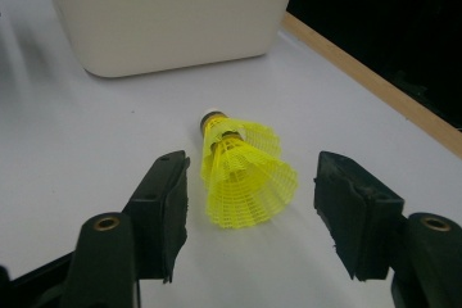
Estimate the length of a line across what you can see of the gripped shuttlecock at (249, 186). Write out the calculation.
Physical size ≈ 7.6 cm
Endpoints: (248, 122), (250, 225)
Apparent size = √((250 - 248)² + (225 - 122)²) = 103 px
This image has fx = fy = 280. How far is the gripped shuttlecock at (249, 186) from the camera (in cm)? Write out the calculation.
Distance = focal length × physical size / apparent size = 280 × 7.6 / 103 = 20.7 cm
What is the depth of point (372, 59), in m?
1.330
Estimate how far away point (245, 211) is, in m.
0.210
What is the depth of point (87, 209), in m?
0.192
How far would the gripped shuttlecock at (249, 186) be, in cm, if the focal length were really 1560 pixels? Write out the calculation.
Distance = focal length × physical size / apparent size = 1560 × 7.6 / 103 = 115.1 cm
